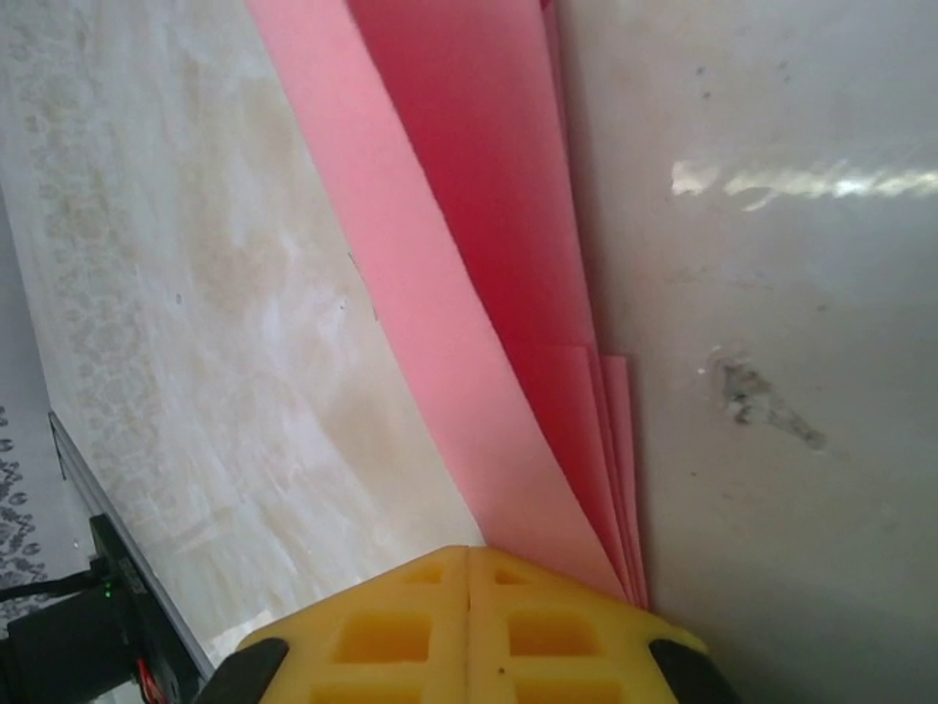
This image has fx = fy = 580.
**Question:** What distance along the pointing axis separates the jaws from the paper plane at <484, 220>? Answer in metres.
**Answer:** Looks like 0.007 m.

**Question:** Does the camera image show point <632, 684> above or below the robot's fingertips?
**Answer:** Point <632, 684> appears below the robot's fingertips in the camera image.

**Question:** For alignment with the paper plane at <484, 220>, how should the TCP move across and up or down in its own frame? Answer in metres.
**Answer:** Move the gripper 0.001 m to the right and 0.056 m up.

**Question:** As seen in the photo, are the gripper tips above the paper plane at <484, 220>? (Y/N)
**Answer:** N.

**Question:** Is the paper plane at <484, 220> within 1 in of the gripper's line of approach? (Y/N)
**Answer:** N

